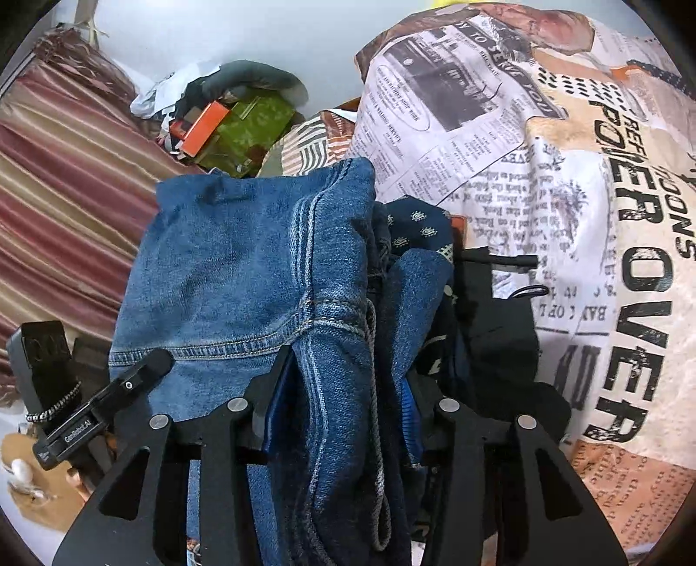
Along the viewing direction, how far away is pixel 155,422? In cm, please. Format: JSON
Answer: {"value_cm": 6.0}
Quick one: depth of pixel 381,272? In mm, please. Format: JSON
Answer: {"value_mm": 118}
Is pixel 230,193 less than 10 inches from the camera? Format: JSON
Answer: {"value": true}
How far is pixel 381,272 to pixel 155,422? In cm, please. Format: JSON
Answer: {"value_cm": 10.6}
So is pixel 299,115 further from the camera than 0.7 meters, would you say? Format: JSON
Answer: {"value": true}
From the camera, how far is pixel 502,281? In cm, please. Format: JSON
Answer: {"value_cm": 15.7}
